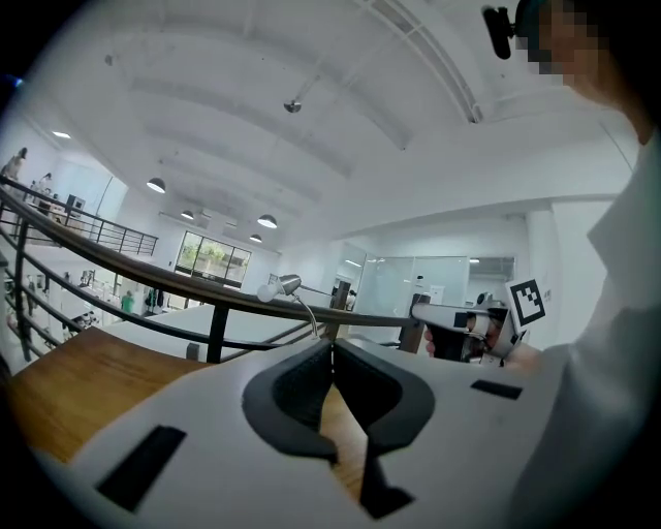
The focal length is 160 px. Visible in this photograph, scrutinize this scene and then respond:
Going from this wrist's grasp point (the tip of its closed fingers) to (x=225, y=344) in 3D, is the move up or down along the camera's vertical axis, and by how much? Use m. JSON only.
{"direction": "down", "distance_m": 0.301}

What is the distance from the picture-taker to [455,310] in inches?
6.13

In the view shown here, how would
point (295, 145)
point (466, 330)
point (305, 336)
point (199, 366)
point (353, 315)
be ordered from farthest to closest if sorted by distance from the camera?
point (295, 145)
point (305, 336)
point (353, 315)
point (199, 366)
point (466, 330)

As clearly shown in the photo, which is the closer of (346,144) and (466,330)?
(466,330)

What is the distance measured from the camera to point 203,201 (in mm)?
5134

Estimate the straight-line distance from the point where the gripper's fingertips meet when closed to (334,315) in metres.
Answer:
0.784

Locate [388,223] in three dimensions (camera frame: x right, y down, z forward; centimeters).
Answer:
(89.5, -62.9, 228.4)

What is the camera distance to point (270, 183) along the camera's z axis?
4.100 metres

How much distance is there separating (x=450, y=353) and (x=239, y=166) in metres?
5.217

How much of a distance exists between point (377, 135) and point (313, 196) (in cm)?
260.1

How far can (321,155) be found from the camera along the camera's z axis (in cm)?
300.5

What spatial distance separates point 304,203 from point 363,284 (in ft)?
10.540

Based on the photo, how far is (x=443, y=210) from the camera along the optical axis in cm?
156.7

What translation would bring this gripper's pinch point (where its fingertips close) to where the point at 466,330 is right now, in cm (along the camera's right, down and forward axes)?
(15.1, 2.4, 3.1)

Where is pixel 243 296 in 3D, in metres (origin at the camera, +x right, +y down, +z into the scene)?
(-0.372, 0.135, 0.605)

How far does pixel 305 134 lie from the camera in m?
2.550

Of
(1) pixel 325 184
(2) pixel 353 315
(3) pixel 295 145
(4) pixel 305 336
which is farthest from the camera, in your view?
(1) pixel 325 184

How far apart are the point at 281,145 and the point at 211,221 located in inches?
177.45

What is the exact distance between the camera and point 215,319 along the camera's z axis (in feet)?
1.798

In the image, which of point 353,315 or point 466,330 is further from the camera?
point 353,315

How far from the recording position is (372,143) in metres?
2.436

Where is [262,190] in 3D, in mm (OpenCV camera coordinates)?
(-2161, -2349, 4460)

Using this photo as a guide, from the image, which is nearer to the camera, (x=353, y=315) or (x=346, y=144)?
(x=353, y=315)

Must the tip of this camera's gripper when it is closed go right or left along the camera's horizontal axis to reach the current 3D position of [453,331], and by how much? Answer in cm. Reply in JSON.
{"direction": "right", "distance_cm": 13.9}

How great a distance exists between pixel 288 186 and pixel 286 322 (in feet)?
12.184

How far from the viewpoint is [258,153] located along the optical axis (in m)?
3.118

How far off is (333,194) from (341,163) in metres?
1.024
